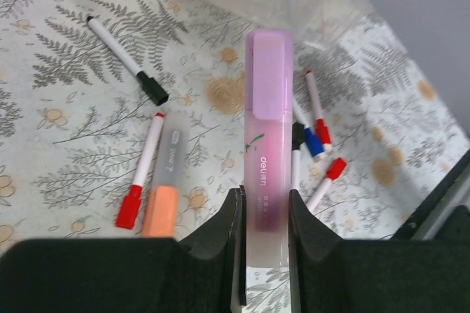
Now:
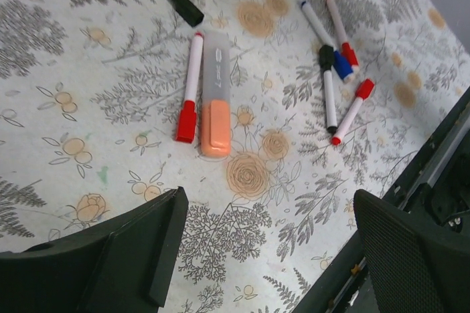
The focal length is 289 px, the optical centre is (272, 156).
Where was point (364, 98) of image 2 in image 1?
[334, 178]
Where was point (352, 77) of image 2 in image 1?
[323, 156]
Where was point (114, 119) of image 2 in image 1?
[53, 203]
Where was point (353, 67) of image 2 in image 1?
[325, 145]
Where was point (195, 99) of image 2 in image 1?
[143, 182]
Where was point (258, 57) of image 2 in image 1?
[222, 135]
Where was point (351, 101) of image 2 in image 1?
[320, 181]
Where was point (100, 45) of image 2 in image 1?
[55, 126]
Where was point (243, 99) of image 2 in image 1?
[198, 181]
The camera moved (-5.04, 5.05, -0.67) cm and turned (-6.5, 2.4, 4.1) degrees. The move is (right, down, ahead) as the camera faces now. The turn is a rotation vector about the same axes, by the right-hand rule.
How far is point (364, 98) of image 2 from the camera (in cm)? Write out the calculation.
Same point in image 1: (334, 178)
Lens distortion: small
Without the rotation = (334, 178) rotated by (6.5, -2.4, -4.1) degrees = (322, 141)
Disparity in y = 141 - 98 = 43 px
Pixels from centre = 141 - 156 = -15 px
Depth = (focal length × move down - pixels from centre × move ahead) / disparity = (289 × 5.05 - (-15) × (-0.67)) / 43 = (1459.45 - 10.05) / 43 = 1449.4 / 43 = 33.7 cm
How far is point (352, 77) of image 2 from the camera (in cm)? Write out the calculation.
Same point in image 1: (323, 156)
Lens distortion: small
Without the rotation = (323, 156) rotated by (6.5, -2.4, -4.1) degrees = (310, 120)
Disparity in y = 120 - 77 = 43 px
Pixels from centre = 120 - 156 = -36 px
Depth = (focal length × move down - pixels from centre × move ahead) / disparity = (289 × 5.05 - (-36) × (-0.67)) / 43 = (1459.45 - 24.12) / 43 = 1435.33 / 43 = 33.4 cm
